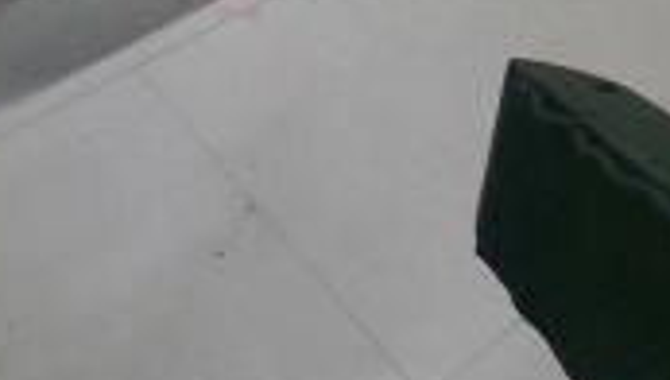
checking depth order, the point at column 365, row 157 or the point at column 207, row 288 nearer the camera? Closer: the point at column 207, row 288
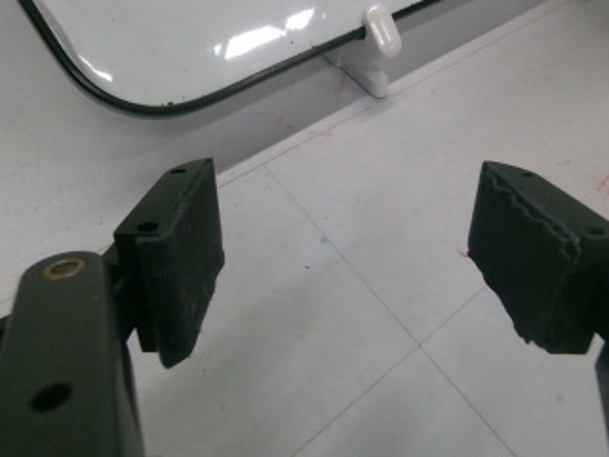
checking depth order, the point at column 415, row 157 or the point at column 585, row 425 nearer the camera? Closer: the point at column 585, row 425
